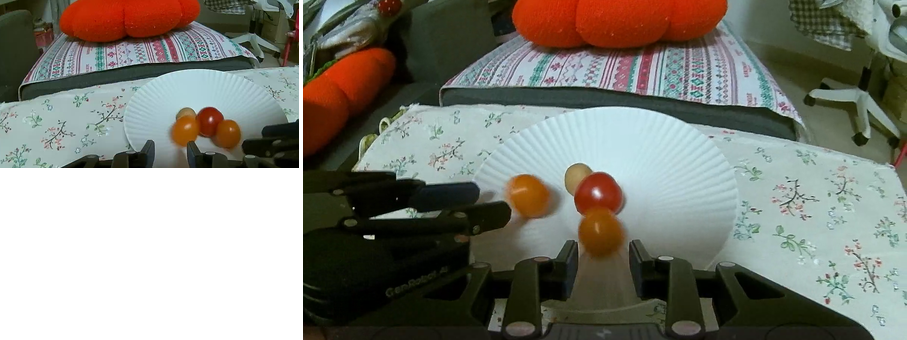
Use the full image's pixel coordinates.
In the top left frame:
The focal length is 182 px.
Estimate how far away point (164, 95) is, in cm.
27.1
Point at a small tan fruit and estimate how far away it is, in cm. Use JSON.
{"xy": [186, 112], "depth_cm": 24.1}
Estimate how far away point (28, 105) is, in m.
0.24
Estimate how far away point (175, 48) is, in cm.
36.7
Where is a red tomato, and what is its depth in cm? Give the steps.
Location: (209, 121)
Edges: (200, 134), (215, 108)
Size in pixels = sqrt((215 - 200)^2 + (134 - 108)^2) = 30 px
Real size: about 3.9 cm
Depth = focal length * real size / size in pixels = 182 * 3.9 / 30 = 23.7 cm
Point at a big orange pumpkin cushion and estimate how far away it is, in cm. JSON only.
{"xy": [129, 12], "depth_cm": 31.2}
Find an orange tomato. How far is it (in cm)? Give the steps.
Location: (184, 130)
Edges: (171, 139), (198, 122)
Size in pixels = sqrt((198 - 171)^2 + (139 - 122)^2) = 32 px
Real size: about 3.9 cm
Depth = focal length * real size / size in pixels = 182 * 3.9 / 32 = 22.2 cm
